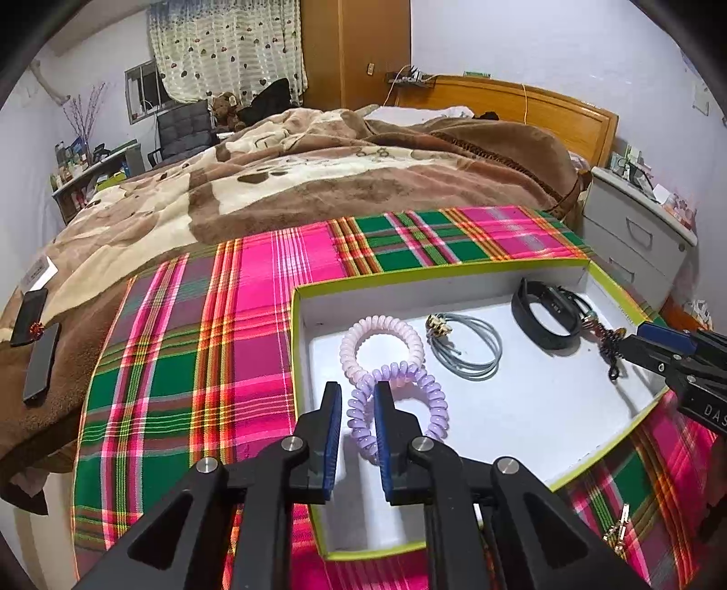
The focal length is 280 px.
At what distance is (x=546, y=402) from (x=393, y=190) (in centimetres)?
51.3

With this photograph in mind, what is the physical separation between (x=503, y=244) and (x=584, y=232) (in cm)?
67.8

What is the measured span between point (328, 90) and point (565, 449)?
7.245 feet

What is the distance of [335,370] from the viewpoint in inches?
6.57

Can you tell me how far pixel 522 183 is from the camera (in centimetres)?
59.1

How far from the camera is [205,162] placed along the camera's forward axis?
0.78 meters

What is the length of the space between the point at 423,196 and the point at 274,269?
1.309ft

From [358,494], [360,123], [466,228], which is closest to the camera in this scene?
[358,494]

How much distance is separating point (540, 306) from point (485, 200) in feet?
1.27

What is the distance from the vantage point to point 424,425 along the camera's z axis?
13.9 cm

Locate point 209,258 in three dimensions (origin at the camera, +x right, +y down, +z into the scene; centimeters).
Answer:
(-16.1, -6.3, 26.2)

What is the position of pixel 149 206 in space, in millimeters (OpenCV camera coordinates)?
(-553, -292, 536)

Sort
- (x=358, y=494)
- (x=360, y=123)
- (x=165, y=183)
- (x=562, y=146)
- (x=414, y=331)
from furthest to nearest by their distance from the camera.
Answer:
(x=360, y=123) > (x=165, y=183) > (x=562, y=146) > (x=414, y=331) > (x=358, y=494)

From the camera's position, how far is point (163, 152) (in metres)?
1.49

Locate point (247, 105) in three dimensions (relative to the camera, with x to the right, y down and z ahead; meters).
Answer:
(-0.924, -1.735, 1.659)

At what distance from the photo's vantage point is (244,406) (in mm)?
148

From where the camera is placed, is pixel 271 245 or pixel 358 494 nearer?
pixel 358 494

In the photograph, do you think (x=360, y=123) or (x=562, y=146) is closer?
(x=562, y=146)

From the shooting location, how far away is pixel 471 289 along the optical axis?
19.8 centimetres

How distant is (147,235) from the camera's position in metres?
0.43

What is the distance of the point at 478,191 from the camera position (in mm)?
529

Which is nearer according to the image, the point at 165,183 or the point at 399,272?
the point at 399,272

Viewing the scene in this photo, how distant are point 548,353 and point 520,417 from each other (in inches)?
2.41
